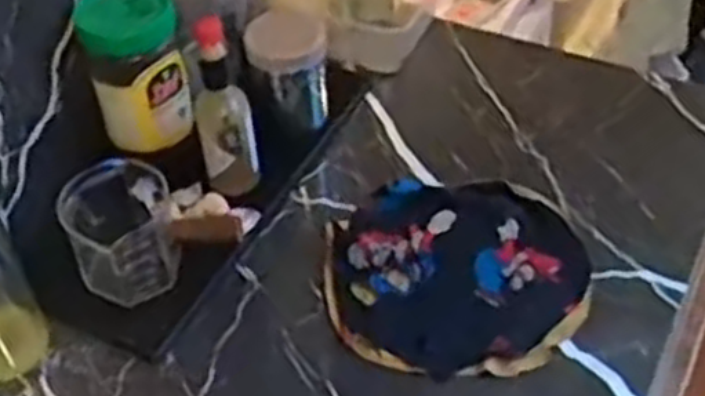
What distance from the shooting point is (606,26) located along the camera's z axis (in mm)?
1088

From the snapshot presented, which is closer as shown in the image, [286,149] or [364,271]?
[364,271]

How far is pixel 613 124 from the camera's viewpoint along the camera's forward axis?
2.433 feet

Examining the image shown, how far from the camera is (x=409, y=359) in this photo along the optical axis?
603mm

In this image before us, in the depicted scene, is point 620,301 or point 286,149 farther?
point 286,149

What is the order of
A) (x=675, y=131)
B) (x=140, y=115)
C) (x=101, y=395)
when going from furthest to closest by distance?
(x=675, y=131) > (x=140, y=115) > (x=101, y=395)

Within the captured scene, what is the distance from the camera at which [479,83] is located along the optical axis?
78.0 centimetres

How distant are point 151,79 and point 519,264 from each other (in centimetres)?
27.6

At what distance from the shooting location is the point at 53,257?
633 millimetres

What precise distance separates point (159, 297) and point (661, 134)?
1.276 ft

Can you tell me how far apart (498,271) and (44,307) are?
11.63 inches

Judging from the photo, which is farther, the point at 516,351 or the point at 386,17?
the point at 386,17

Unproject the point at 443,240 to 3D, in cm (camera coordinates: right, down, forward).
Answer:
(6.2, 2.9, 66.3)

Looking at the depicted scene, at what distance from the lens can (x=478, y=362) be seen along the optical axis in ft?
1.956

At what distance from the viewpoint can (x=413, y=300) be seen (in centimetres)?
63.1

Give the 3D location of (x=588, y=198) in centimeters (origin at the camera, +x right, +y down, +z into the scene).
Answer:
(16.7, 0.0, 69.7)

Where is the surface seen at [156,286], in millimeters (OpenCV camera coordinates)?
(-127, 57, 632)

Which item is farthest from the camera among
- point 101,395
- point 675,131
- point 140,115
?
point 675,131

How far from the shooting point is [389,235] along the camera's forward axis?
26.12 inches

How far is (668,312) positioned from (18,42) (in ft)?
1.477

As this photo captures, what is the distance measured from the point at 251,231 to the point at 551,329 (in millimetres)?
212

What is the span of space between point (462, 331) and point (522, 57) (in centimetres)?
27.2

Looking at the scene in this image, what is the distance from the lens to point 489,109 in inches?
29.93
